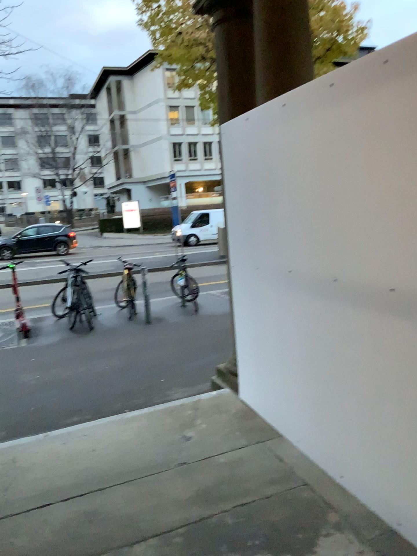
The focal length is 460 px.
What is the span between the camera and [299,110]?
8.16ft

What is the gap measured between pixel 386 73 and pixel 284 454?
211 cm

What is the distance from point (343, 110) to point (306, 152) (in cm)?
35

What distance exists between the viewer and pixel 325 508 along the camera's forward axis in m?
2.25

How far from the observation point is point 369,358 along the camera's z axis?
218 cm

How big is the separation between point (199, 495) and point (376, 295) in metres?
1.38

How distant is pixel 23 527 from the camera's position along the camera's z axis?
7.54ft

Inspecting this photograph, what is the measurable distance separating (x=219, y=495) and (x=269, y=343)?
1063 millimetres

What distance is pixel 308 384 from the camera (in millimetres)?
2719

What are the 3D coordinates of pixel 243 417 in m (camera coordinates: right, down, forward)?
(0.25, 1.04, 3.29)

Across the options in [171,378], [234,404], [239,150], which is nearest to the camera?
[239,150]

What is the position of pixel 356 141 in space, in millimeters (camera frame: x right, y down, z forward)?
(672, -591, 2082)

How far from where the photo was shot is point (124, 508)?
2.38m

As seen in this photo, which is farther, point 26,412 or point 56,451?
point 26,412

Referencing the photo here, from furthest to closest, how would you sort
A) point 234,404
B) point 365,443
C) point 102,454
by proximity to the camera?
point 234,404 > point 102,454 > point 365,443

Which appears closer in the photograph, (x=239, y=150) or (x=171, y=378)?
(x=239, y=150)

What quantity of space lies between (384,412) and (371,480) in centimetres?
39

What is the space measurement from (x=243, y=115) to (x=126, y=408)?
2.74 metres

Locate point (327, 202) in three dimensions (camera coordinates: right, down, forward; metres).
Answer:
(0.61, -0.36, 2.34)

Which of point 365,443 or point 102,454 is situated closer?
point 365,443

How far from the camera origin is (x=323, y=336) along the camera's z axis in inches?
99.3

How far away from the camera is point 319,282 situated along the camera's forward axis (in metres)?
2.51

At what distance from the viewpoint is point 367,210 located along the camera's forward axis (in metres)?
2.08
